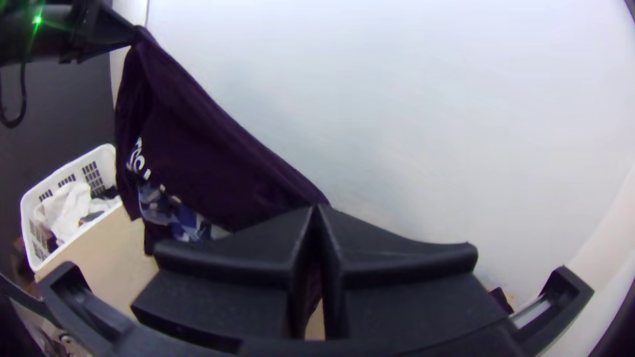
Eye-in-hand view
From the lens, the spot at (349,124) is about 19.1 inches away.
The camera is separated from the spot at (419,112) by 16.6 inches.
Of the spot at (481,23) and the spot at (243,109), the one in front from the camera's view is the spot at (481,23).
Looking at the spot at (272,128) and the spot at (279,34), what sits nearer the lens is the spot at (279,34).
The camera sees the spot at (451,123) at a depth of 15.9 inches.
